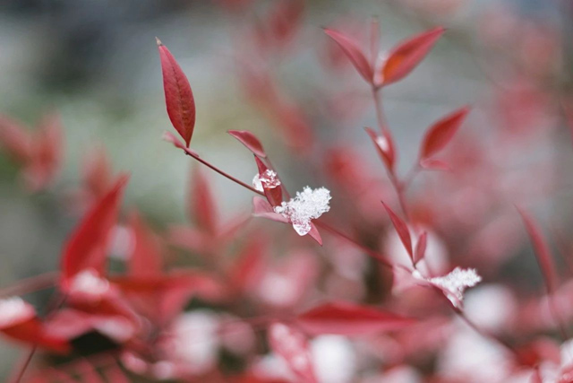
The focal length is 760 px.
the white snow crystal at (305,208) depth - 20.0 cm.
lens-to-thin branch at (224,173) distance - 19.8 cm.
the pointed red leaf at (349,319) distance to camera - 25.3 cm.
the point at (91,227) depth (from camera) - 25.9 cm.
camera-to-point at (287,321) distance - 26.6 cm.
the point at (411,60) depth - 24.1 cm.
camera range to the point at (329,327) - 25.5 cm.
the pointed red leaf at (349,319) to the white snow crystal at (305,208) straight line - 6.7 cm.
